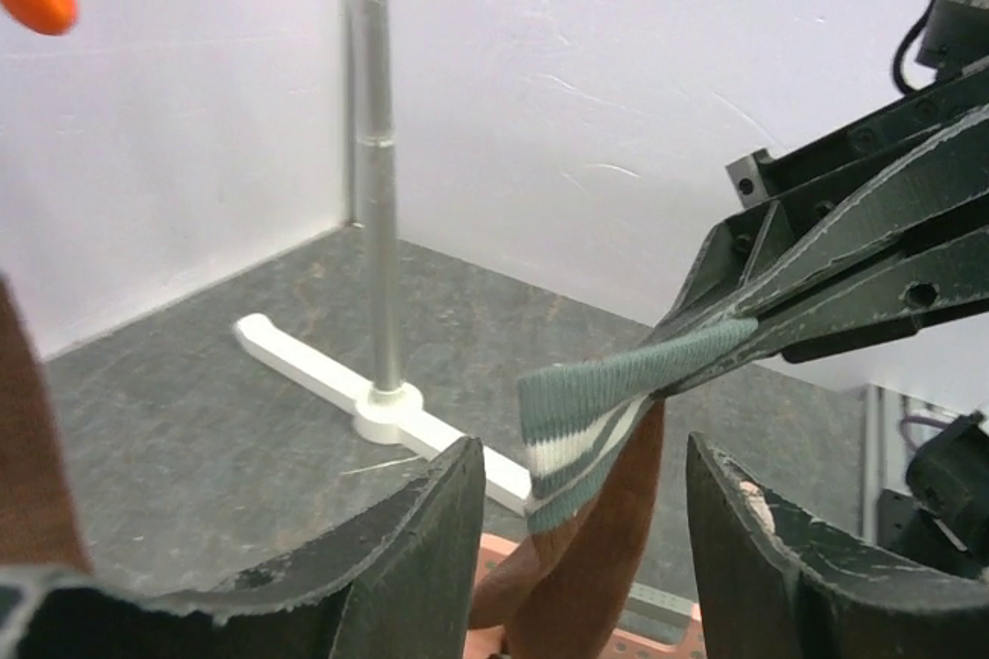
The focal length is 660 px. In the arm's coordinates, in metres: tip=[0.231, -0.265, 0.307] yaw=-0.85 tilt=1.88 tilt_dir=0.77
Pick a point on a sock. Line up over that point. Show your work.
Sock: at (6, 520)
Where the gripper would land: below the image
Error right in the image ≈ -0.143 m
Error up in the image ≈ 0.005 m
Image right, in the arm's axes = (cos(yaw), sin(yaw)) = (cos(-0.85), sin(-0.85)) = (0.660, -0.751)
Image up, in the arm's axes = (-sin(yaw), cos(yaw)) = (0.751, 0.660)
Move = error right · image right + error up · image up = -0.143 · (0.660, -0.751) + 0.005 · (0.751, 0.660) = (-0.091, 0.111) m
Goal = tip + move = (0.231, -0.265) + (-0.091, 0.111) = (0.140, -0.154) m
Length of the move = √((-0.091)² + 0.111²) = 0.144 m
Lined up to begin with (within 0.02 m)? 0.144 ≥ 0.02, so no
